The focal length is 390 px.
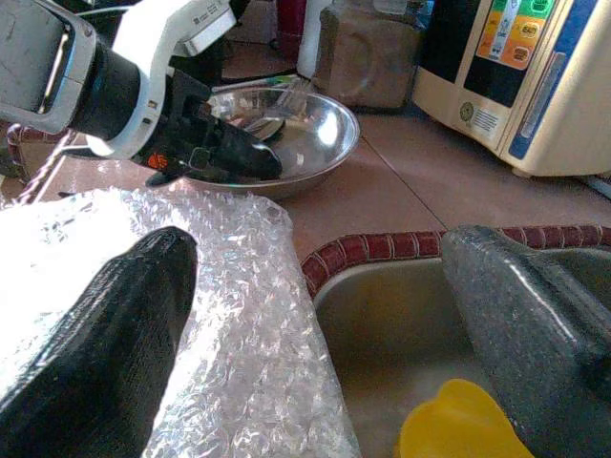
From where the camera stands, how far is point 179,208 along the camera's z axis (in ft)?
0.708

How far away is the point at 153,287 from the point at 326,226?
0.675ft

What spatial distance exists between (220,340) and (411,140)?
1.144 ft

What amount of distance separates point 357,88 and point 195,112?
0.289 meters

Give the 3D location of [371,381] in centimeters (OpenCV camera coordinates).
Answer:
(5.8, 13.3, 32.1)

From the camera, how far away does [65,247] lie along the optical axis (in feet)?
0.638

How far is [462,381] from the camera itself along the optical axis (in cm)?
30.4

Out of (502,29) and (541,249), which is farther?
(502,29)

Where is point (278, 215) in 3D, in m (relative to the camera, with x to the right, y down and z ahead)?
(-0.015, -0.005, 0.226)

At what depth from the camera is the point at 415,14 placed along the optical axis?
1.453ft

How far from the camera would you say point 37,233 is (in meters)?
0.203

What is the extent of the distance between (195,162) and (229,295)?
4.05 inches

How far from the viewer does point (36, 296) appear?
0.166 meters

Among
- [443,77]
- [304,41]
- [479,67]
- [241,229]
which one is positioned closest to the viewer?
[241,229]

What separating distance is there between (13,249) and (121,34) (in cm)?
13.3

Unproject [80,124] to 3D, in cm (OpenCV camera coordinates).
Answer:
(-11.4, -5.1, 19.5)

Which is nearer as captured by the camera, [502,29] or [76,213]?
[76,213]

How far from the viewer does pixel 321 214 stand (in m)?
0.283

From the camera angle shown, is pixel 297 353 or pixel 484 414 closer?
pixel 297 353

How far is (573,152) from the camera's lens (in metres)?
0.331

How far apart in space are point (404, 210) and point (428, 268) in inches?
2.07

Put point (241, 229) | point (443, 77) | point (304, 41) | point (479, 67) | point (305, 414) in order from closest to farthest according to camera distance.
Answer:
point (305, 414) < point (241, 229) < point (479, 67) < point (443, 77) < point (304, 41)

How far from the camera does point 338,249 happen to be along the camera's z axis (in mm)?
253
